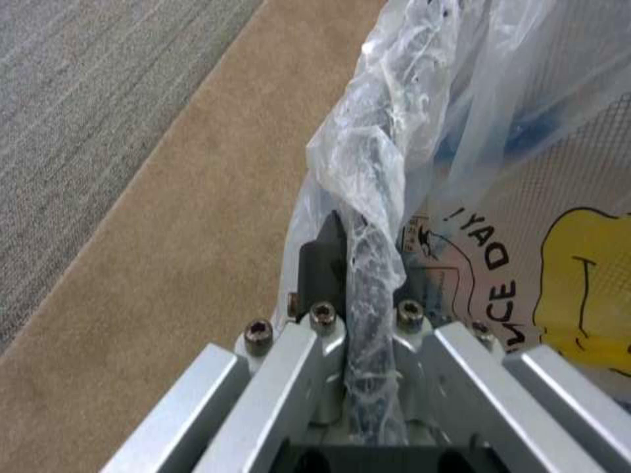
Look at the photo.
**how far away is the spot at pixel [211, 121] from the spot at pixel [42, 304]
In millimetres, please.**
346

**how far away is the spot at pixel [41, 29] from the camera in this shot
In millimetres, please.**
590

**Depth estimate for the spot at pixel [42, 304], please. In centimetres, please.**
41.5

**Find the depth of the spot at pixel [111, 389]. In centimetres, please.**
40.1

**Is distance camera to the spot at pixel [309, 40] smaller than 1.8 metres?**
yes

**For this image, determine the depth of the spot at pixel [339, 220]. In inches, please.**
4.9

